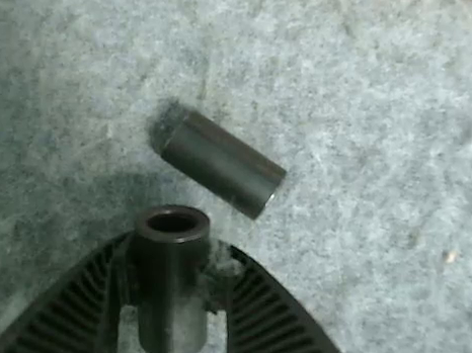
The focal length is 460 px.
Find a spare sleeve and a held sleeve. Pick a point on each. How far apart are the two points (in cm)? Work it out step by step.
Spare sleeve: at (224, 164), depth ≈ 12.5 cm
Held sleeve: at (169, 309), depth ≈ 10.6 cm
Difference in the image plane ≈ 3.6 cm
Depth difference = 12.5 − 10.6 = 1.9 cm
Total distance = √(difference in the image plane² + depth difference²) = √(3.6² + 1.9²) = 4.1 cm
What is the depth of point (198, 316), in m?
0.109
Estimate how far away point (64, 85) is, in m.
0.142
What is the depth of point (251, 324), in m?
0.092
